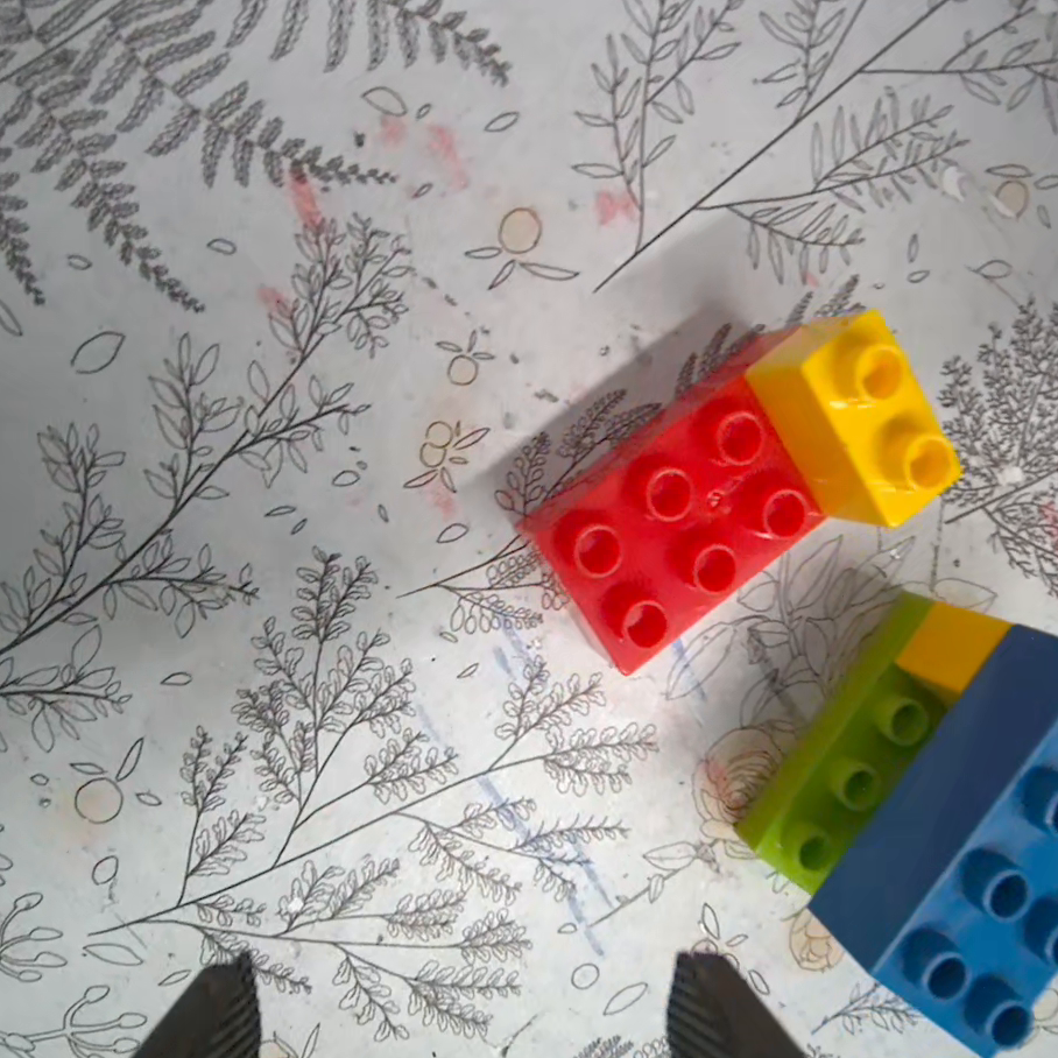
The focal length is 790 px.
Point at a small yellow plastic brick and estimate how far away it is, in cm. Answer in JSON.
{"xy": [838, 392], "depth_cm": 12.8}
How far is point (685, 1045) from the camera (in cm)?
8.9
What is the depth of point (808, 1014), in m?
0.19
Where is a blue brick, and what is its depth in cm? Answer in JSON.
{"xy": [1016, 829], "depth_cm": 13.2}
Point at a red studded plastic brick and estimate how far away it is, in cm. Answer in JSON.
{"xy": [690, 508], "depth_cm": 14.2}
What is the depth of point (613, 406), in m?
0.16
